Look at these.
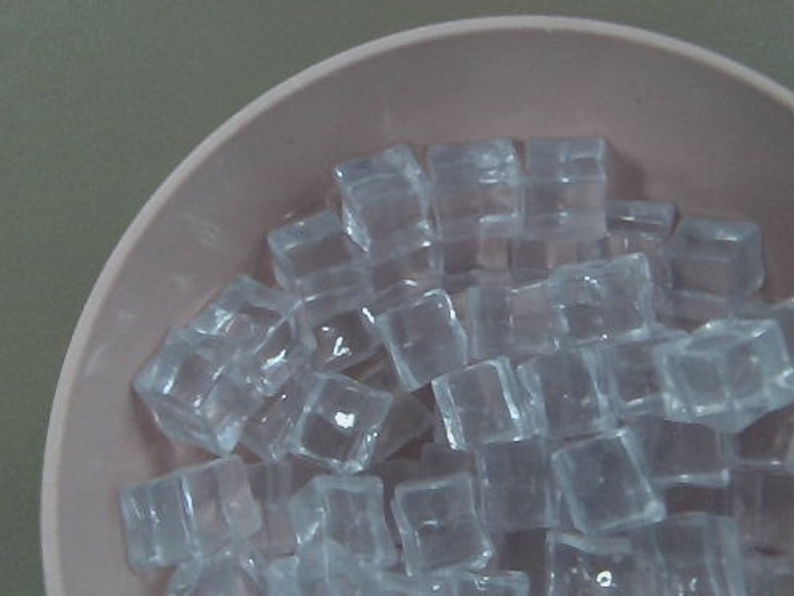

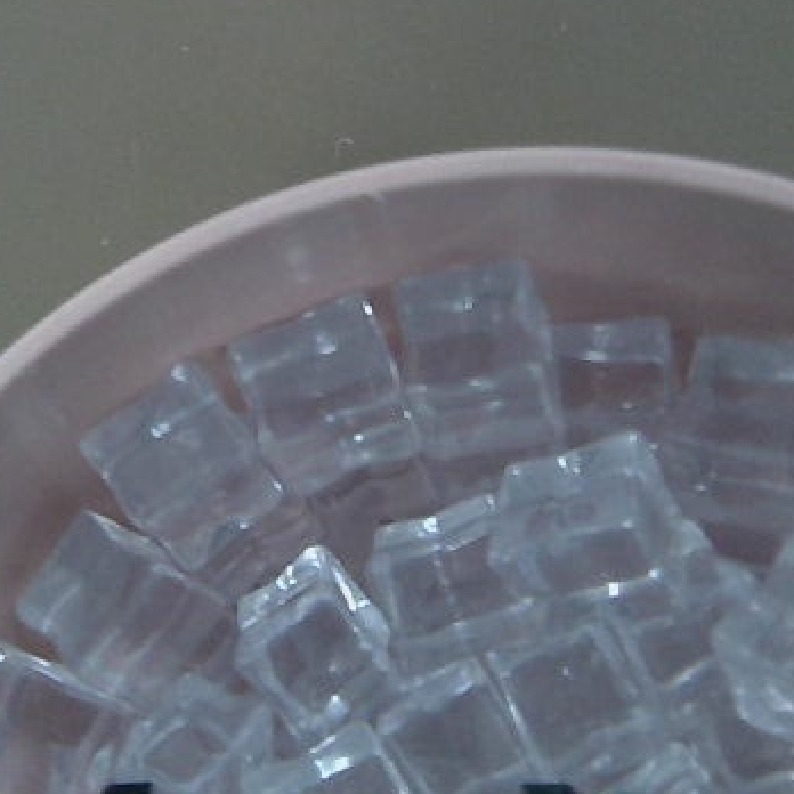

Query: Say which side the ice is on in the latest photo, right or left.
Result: Left
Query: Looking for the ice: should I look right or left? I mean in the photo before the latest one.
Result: Right
